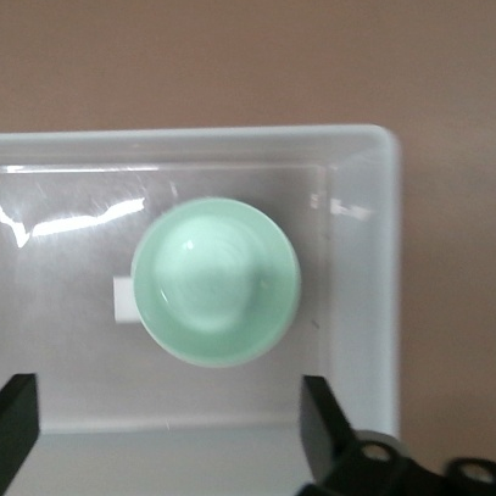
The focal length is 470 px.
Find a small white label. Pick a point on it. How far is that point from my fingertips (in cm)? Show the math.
Where the fingertips would meet: at (169, 406), depth ≈ 16.4 cm
Small white label: at (123, 297), depth ≈ 37.8 cm
Forward = object depth - fingertip depth = 37.8 - 16.4 = 21.4 cm
Right of the fingertips ≈ -5.0 cm
Down from the fingertips ≈ -0.7 cm
Total distance = sqrt(forward^2 + right^2 + down^2) = sqrt(21.4^2 + (-5.0)^2 + (-0.7)^2) = 22.0 cm
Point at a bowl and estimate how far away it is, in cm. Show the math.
Location: (217, 283)
Opposite edges: (215, 198), (215, 367)
Size in the image = 367 - 198 = 169 px
Real size ≈ 12.5 cm
Depth = focal length * real size / size in the image = 470 * 12.5 / 169 = 34.8 cm
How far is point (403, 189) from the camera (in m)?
0.377
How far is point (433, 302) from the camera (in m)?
0.383
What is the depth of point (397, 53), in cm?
37.1
